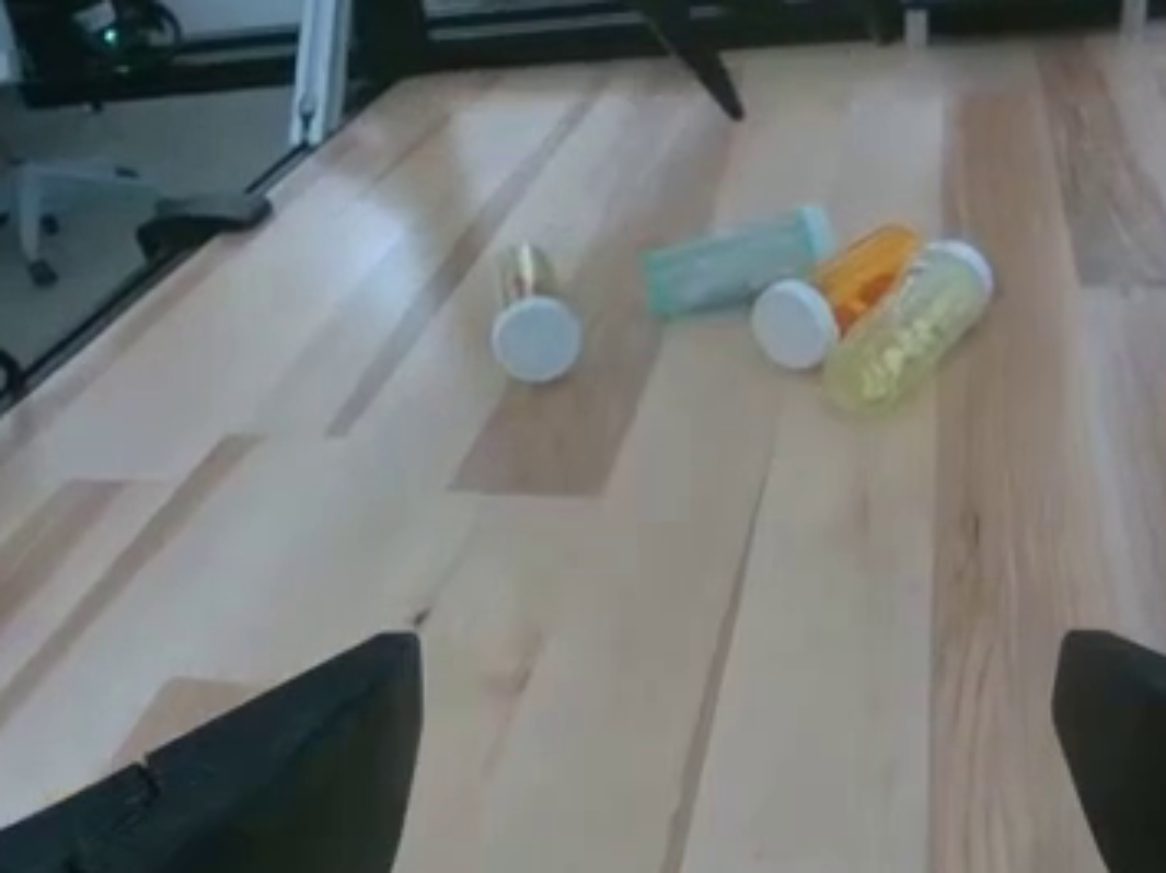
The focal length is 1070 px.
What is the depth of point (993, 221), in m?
0.388
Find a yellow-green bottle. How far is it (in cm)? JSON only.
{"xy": [888, 352], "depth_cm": 30.9}
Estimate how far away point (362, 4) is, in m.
0.620
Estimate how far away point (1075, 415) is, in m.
0.290
